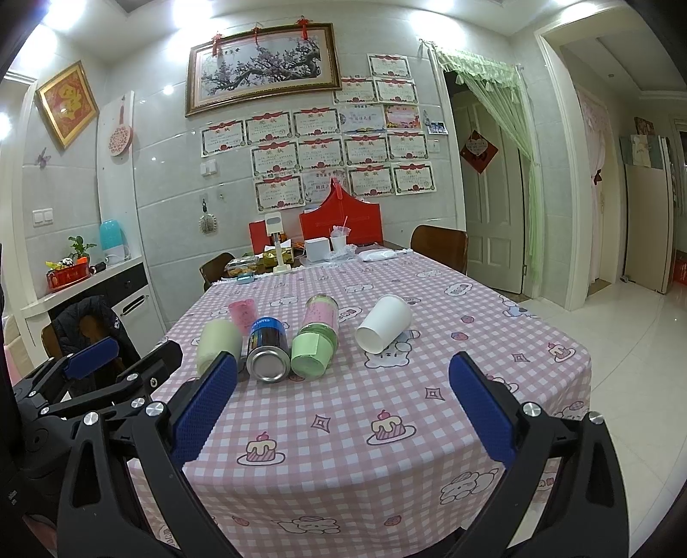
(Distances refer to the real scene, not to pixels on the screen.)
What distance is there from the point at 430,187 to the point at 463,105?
1.33m

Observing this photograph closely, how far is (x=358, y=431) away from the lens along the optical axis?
0.26 m

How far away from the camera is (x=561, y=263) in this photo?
167.7cm

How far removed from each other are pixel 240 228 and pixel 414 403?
1.41m

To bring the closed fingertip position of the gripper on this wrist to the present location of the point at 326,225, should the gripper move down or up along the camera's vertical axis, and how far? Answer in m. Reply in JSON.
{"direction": "up", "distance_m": 0.306}

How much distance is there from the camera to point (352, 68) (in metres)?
1.28

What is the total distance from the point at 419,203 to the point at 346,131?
633 millimetres

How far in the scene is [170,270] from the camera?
4.649 feet

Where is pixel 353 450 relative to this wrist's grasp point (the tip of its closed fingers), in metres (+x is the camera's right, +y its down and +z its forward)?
(0.010, 0.142, 0.105)

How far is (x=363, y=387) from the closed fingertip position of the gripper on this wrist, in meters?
0.23

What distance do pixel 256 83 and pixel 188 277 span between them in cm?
126.2

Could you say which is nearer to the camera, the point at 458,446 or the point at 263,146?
the point at 458,446

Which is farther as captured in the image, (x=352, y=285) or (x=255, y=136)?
(x=255, y=136)

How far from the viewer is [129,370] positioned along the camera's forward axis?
0.10 m

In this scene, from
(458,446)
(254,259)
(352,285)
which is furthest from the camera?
(254,259)

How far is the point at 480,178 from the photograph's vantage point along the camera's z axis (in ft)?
7.07

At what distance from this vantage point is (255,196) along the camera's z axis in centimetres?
140.7

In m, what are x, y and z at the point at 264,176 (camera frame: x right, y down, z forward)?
(-0.447, -0.589, 1.387)

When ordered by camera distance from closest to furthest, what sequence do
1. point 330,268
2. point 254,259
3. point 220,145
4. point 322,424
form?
point 322,424, point 330,268, point 254,259, point 220,145

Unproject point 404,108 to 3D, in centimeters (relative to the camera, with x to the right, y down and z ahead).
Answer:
(39.1, -108.6, 139.7)

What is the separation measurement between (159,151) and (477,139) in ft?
8.54

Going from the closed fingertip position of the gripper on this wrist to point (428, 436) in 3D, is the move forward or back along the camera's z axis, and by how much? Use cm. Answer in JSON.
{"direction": "forward", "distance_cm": 10.6}

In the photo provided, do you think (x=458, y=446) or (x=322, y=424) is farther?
(x=322, y=424)

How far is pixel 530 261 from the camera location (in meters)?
1.95

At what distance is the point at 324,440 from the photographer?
0.25 m

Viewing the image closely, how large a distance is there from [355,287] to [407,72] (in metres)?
1.57

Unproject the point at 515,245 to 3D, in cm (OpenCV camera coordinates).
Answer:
(158.6, -30.9, 204.7)
